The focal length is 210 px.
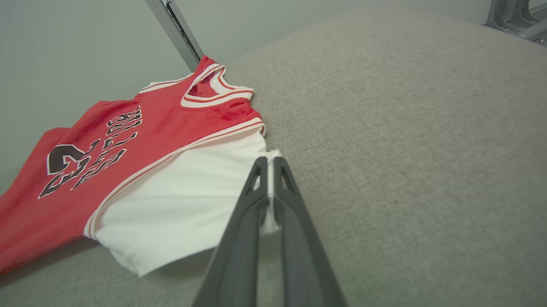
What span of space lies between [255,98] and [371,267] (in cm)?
19.4

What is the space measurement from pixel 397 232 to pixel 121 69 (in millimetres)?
791

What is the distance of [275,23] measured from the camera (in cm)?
61.8

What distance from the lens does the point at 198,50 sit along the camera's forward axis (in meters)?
0.638

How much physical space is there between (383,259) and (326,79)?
177mm

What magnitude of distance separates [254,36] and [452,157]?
639 millimetres

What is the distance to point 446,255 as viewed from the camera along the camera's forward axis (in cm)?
9.9

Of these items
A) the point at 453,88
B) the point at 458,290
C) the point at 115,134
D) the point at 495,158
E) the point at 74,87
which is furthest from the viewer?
the point at 74,87

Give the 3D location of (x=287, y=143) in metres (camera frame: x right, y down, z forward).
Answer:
(0.013, -0.006, 0.178)

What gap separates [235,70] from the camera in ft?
1.067

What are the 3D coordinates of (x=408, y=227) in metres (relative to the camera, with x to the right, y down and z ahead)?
(0.075, 0.042, 0.113)

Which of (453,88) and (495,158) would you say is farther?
(453,88)

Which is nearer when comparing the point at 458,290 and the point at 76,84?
the point at 458,290

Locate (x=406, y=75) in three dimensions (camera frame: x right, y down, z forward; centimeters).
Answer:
(12.4, -7.0, 19.1)

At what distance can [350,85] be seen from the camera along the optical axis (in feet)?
0.669

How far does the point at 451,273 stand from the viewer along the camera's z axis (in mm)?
94

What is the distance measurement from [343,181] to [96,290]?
0.646ft

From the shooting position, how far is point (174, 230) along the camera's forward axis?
0.138 meters

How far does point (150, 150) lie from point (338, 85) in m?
0.202

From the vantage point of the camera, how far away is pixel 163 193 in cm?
16.1

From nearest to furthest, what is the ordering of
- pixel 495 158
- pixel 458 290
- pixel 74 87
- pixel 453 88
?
1. pixel 458 290
2. pixel 495 158
3. pixel 453 88
4. pixel 74 87

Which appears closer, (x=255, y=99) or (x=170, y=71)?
(x=255, y=99)

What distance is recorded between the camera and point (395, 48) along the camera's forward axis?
22.8 cm
